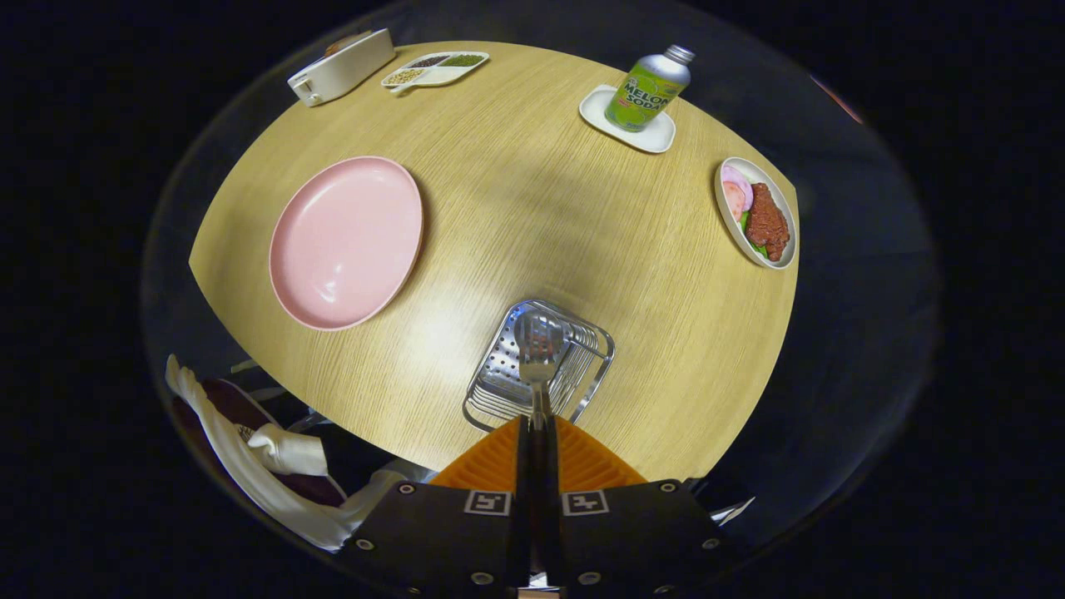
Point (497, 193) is 0 mm above the work surface.
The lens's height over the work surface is 257 mm.
